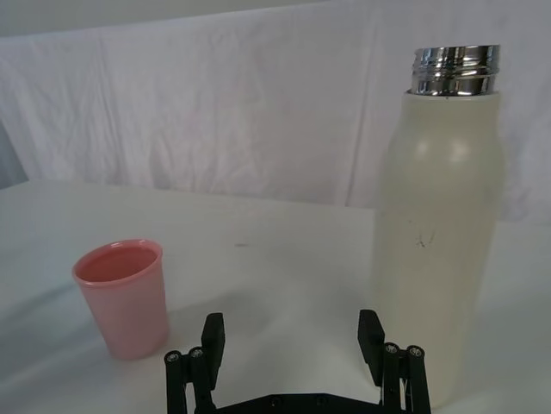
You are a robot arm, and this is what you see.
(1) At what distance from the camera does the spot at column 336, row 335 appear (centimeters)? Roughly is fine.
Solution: approximately 30 cm
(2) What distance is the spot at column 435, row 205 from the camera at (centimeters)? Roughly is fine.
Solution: approximately 18 cm
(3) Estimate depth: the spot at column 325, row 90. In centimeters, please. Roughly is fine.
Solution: approximately 56 cm
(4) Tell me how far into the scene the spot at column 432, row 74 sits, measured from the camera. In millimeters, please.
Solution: approximately 170 mm
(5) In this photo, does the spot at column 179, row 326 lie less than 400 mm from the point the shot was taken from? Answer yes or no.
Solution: yes
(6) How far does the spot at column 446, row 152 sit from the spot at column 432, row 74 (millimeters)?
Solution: approximately 40 mm
